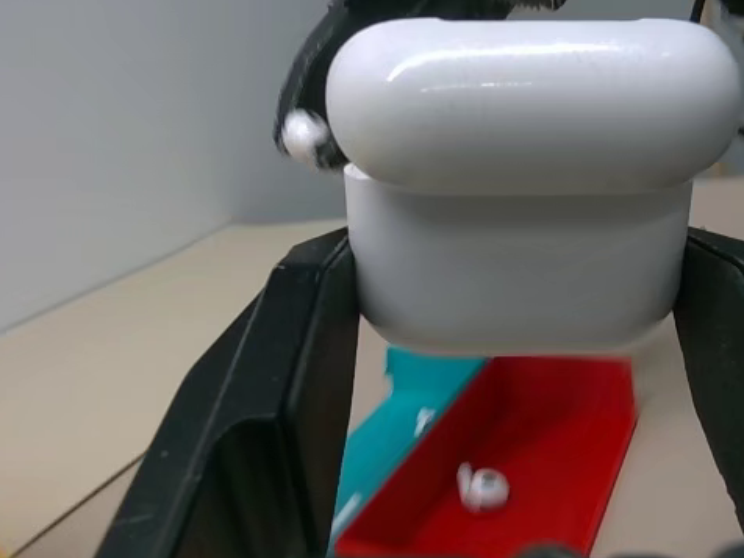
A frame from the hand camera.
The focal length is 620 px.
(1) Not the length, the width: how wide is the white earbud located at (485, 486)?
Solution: I'd say 2.1 cm.
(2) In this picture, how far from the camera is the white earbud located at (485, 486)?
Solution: Approximately 25.6 cm.
